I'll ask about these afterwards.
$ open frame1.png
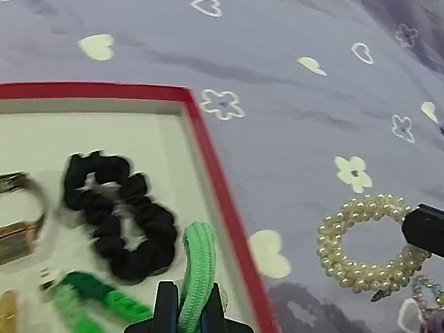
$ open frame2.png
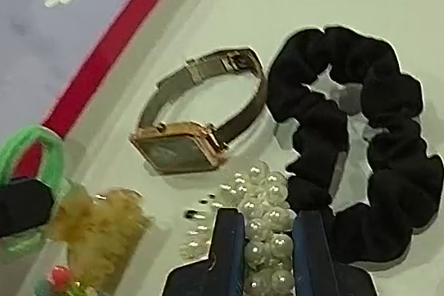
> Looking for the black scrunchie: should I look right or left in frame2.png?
right
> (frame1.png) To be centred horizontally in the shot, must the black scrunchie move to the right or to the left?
right
